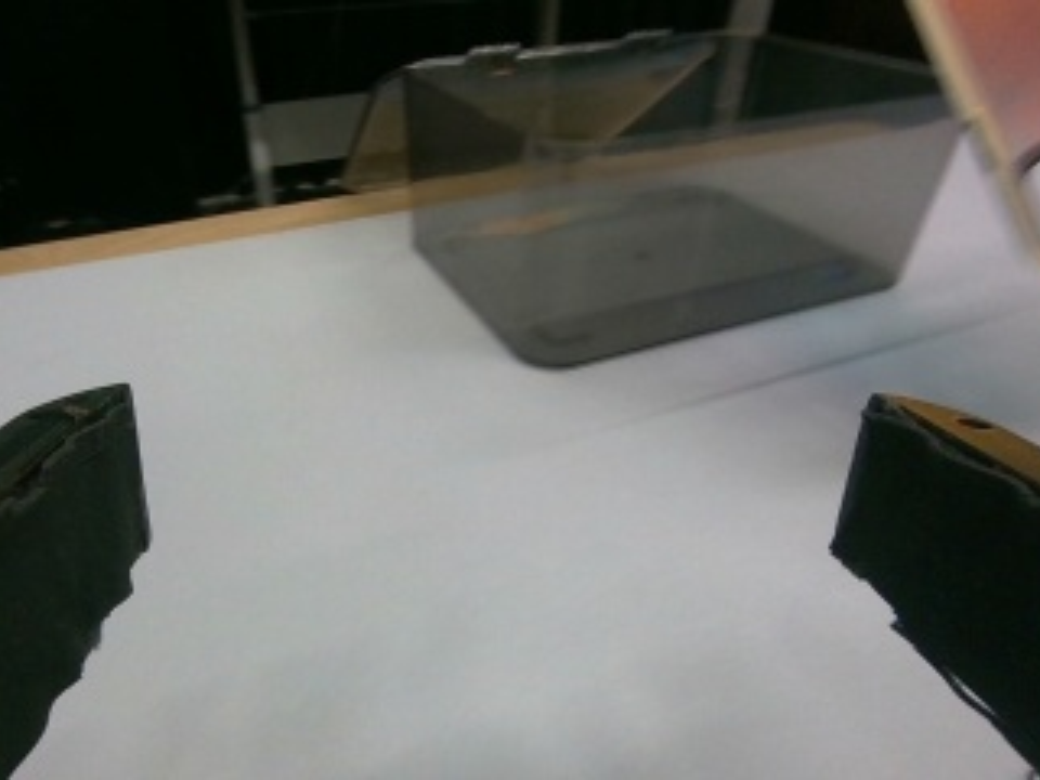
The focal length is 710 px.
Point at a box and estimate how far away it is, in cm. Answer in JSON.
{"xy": [677, 183], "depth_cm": 27.5}
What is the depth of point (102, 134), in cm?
164.4
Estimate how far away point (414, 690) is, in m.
0.189
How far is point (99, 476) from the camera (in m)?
0.078
